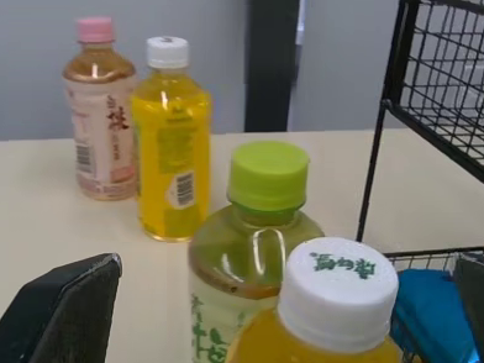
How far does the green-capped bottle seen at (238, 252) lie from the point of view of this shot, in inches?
7.3 in
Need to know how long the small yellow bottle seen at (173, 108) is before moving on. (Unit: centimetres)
15.3 cm
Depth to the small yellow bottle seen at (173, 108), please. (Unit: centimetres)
34.1 cm
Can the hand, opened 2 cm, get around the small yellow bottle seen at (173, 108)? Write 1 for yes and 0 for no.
0
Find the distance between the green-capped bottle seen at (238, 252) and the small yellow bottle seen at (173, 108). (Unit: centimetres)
18.6 cm
